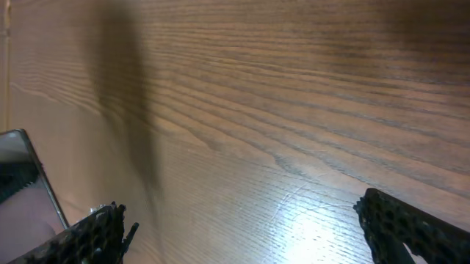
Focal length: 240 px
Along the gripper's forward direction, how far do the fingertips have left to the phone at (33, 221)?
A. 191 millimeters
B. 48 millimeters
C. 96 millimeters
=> C
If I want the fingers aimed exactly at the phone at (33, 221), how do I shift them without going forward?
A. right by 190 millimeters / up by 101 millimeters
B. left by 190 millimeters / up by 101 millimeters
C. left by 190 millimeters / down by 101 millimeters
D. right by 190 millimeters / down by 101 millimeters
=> C
